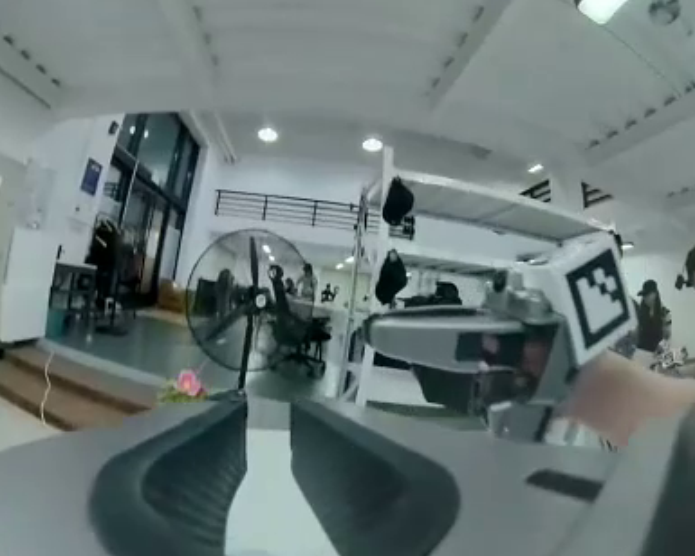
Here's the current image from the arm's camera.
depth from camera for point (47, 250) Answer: 1.53 metres
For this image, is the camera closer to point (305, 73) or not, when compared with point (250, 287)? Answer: no
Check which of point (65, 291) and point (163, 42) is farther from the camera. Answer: point (65, 291)
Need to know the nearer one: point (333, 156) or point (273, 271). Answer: point (273, 271)
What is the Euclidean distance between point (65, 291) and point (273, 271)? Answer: 2.86 metres
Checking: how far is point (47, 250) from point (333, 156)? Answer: 6.73 metres
